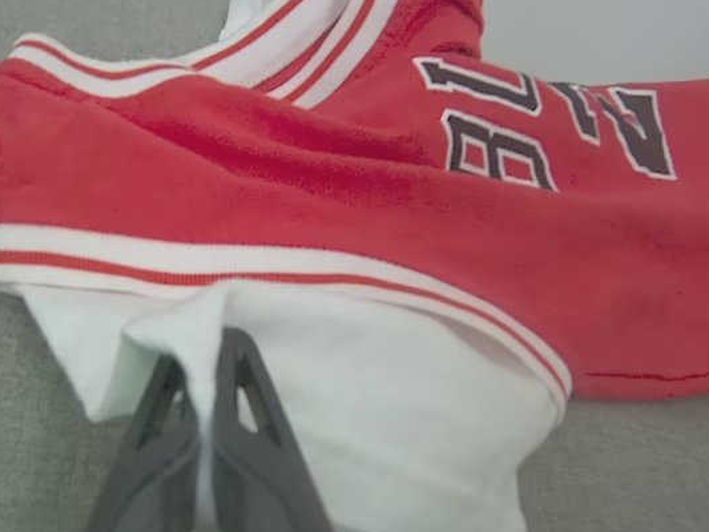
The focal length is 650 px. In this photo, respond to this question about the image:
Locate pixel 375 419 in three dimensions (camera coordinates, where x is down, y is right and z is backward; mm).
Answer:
(34, 5, -145)

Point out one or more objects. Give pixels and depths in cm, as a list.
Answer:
- white sleeve (383, 423): 14.5 cm

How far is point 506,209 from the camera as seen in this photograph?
8.83 inches

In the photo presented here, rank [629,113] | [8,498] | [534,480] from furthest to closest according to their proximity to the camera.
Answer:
[629,113] → [534,480] → [8,498]

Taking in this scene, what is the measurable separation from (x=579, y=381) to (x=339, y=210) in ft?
0.315

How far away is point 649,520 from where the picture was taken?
204mm

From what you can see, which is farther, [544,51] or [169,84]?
[544,51]

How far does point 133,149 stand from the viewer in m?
0.171

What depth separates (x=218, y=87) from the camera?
0.197 m

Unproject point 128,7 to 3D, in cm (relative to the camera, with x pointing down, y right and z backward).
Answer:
(-11.8, -10.1, -28.6)

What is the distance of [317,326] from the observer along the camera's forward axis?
15.0 centimetres

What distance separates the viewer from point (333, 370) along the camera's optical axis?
0.147m

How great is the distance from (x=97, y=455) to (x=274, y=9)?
0.188 m

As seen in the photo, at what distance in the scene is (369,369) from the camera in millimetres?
152

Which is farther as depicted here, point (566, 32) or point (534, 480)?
point (566, 32)

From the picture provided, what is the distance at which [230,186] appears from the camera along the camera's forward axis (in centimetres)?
18.2

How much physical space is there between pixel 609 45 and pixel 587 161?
47.7 cm

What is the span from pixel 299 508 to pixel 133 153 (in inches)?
5.04
